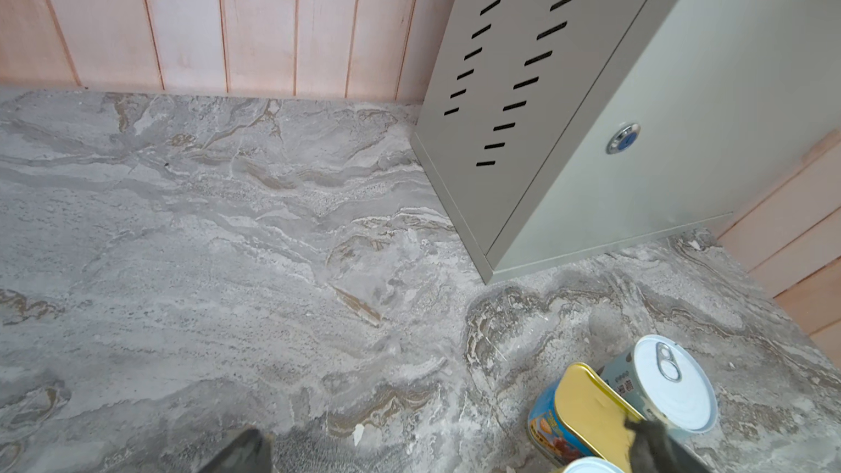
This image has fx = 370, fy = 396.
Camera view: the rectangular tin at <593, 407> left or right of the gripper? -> Right.
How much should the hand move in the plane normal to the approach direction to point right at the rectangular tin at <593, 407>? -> 11.2 cm right, then 14.6 cm down.
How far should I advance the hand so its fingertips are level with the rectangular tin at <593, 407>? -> 13.0 cm.
